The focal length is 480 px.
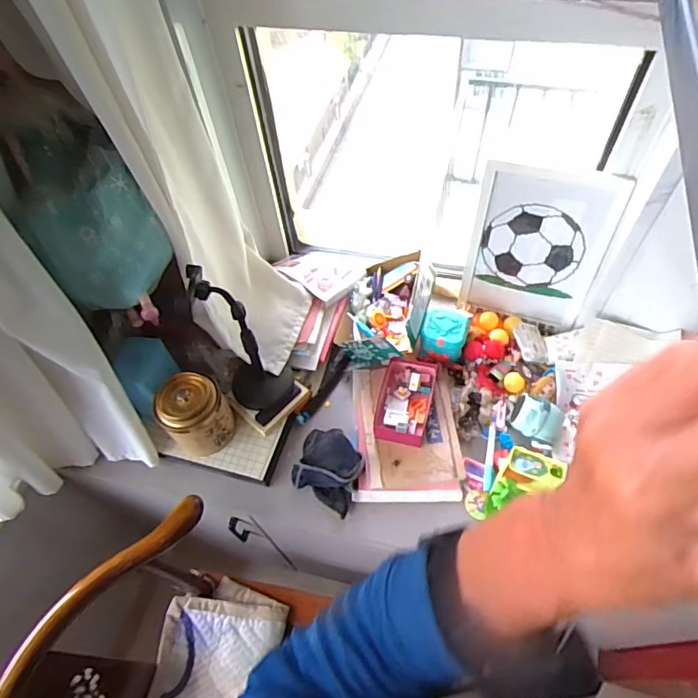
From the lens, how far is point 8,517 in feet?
2.899

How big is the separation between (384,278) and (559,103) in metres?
1.448

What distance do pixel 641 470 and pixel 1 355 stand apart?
0.822 meters

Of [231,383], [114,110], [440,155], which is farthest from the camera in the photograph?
[440,155]

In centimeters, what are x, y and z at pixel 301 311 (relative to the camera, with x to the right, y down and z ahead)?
(-9.2, -7.3, 94.8)

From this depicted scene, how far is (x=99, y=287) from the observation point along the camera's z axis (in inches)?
28.86

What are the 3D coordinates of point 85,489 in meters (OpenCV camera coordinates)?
(-0.487, 0.261, 0.908)

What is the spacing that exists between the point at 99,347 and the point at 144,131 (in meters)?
0.307

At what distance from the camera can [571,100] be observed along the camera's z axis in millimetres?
1883

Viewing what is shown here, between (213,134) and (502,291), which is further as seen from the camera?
(502,291)

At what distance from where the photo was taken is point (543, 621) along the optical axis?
0.237 metres

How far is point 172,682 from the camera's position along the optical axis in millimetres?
876

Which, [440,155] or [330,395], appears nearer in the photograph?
[330,395]

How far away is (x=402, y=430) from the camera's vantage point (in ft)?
2.673

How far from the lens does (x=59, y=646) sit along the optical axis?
0.686 meters

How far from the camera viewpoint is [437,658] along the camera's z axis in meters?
0.269

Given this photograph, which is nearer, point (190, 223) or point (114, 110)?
point (114, 110)

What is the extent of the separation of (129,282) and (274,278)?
27.3 centimetres

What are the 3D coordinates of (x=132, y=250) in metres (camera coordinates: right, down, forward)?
(-0.306, -0.139, 0.693)

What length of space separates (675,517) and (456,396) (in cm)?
72.6

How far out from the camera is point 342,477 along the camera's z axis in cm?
80.7

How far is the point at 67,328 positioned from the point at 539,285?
2.646ft

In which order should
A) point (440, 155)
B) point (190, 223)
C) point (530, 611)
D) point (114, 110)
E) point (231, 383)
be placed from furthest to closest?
point (440, 155) > point (231, 383) > point (190, 223) > point (114, 110) > point (530, 611)
